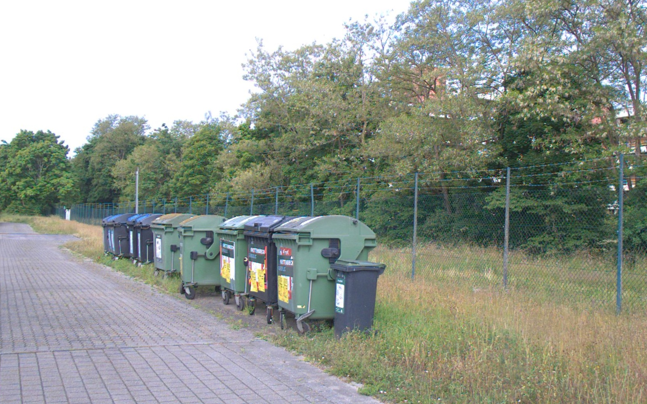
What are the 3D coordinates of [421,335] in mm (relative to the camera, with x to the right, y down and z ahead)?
(1087, 1417, 7408)

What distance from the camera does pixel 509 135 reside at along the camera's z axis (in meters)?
29.8

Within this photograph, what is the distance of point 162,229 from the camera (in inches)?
568

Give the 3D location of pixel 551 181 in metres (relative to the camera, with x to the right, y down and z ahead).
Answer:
(10.68, -0.91, 31.26)

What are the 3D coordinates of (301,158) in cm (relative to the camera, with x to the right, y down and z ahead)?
(-196, -358, 5808)

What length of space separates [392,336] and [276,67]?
1845 inches

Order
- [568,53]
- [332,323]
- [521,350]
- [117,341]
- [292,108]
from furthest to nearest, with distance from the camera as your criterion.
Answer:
1. [292,108]
2. [568,53]
3. [332,323]
4. [117,341]
5. [521,350]

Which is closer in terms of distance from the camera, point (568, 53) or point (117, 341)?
point (117, 341)

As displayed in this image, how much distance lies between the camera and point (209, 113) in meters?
76.2

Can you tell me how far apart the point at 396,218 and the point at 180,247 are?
27.2 meters

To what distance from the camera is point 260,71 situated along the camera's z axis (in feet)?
176

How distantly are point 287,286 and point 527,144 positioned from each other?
2373 cm

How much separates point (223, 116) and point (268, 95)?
2645 cm

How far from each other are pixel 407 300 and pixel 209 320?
3531 mm

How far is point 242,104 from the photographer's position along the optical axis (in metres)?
52.0

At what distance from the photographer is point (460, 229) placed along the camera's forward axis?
32223mm

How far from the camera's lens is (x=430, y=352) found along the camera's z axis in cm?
635

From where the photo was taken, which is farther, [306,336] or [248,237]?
[248,237]

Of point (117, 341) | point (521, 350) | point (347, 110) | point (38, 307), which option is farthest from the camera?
point (347, 110)

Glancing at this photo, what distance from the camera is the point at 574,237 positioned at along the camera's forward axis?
28.0m

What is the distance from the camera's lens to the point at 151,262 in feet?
55.9

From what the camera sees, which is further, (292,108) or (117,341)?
(292,108)

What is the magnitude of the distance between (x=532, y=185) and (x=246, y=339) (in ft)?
76.2
